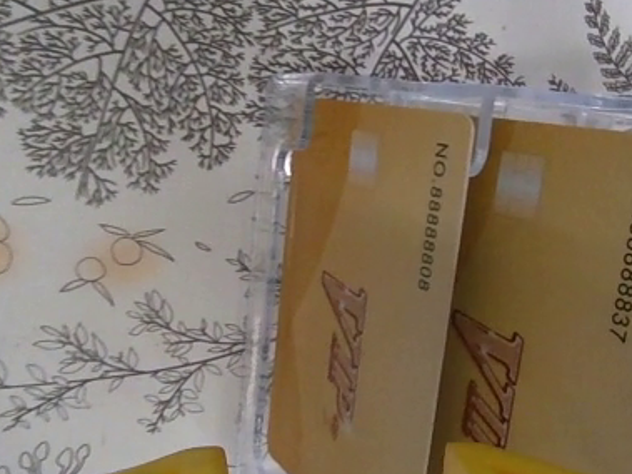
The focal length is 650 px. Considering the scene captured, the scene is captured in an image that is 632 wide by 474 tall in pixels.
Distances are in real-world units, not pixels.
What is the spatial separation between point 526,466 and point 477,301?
3.4cm

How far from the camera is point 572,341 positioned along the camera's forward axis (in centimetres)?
9.6

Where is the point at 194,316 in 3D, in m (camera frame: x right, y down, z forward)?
(-0.028, 0.018, 0.153)

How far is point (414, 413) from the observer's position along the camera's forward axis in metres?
0.109

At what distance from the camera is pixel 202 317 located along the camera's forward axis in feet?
0.504

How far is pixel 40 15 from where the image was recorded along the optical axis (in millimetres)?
135

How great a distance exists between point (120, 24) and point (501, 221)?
0.089m

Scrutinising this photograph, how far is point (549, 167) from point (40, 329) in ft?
0.378

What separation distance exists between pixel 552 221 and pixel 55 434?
0.123 meters

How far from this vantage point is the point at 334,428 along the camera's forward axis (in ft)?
0.428

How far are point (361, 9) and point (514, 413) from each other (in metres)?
0.090

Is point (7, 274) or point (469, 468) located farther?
point (7, 274)

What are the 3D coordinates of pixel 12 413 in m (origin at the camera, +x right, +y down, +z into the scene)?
(-0.071, 0.041, 0.153)

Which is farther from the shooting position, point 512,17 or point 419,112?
point 512,17

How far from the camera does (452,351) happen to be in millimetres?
116

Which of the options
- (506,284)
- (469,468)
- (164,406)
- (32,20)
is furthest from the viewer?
(164,406)

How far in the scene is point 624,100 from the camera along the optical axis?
0.507ft

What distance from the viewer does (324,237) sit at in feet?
0.438

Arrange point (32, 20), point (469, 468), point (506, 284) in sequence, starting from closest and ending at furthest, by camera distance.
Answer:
point (469, 468), point (506, 284), point (32, 20)

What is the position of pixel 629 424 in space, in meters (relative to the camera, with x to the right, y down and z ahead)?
(0.044, 0.026, 0.090)

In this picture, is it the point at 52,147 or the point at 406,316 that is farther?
the point at 52,147

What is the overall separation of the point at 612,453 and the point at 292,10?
0.346 ft

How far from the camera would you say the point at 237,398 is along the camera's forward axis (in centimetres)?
15.9
